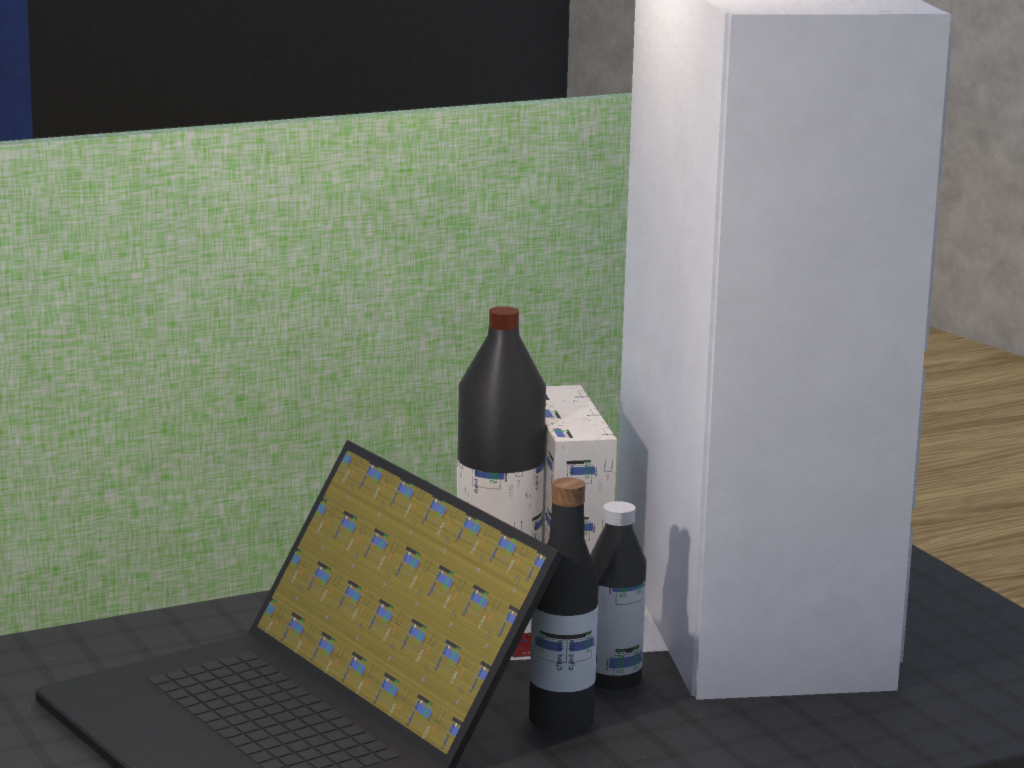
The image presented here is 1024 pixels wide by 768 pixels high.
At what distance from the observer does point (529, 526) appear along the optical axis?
7.860ft

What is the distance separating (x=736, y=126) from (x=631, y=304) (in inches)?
17.37

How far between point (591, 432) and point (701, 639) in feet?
0.871

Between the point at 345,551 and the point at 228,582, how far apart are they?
0.588 metres

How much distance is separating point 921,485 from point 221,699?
2771 millimetres

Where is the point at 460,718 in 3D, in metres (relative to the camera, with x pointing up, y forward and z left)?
(-0.293, 2.080, 0.045)

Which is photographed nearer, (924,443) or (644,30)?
(644,30)

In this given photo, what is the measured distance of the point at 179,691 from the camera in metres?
2.201

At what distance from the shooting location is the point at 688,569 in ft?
7.365

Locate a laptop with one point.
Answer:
[337, 642]

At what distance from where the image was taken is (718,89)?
2079 millimetres

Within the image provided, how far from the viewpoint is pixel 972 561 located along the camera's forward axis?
14.299 ft

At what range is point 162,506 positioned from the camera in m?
2.764

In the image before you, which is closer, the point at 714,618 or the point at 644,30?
the point at 714,618

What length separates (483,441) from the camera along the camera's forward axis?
235.9 centimetres

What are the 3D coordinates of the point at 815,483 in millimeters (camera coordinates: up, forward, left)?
(-92, 2188, -280)

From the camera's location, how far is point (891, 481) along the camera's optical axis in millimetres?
2199

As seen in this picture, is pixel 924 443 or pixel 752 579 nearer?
pixel 752 579
